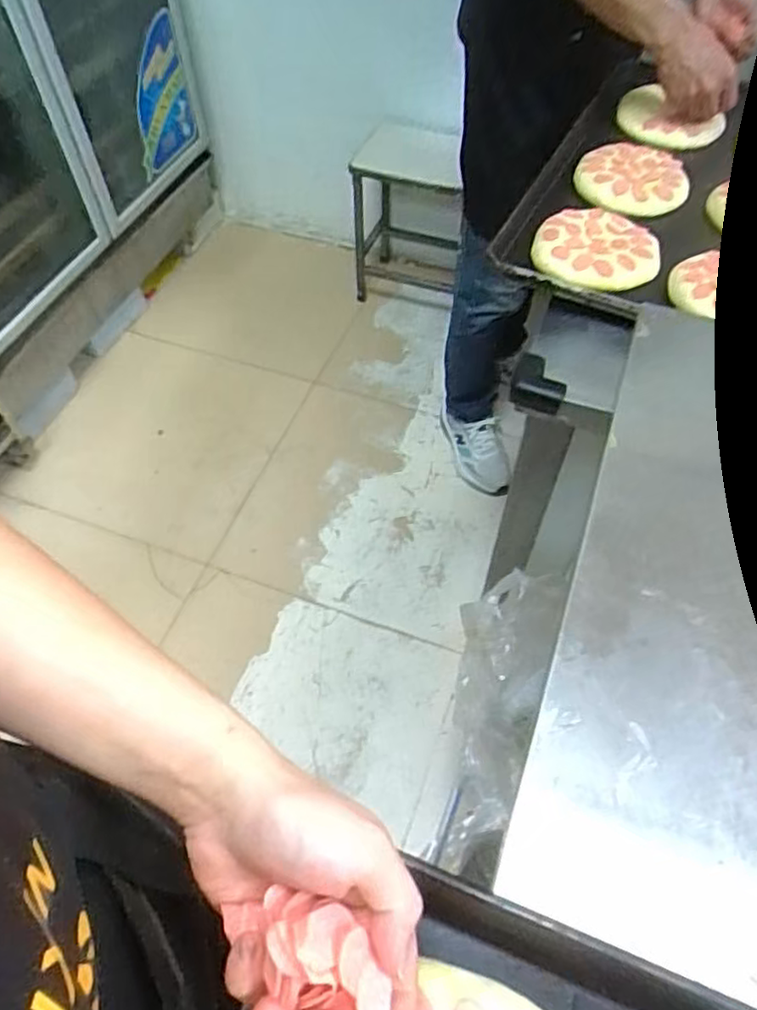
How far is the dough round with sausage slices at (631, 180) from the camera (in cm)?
94.3
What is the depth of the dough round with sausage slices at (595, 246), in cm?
83.8
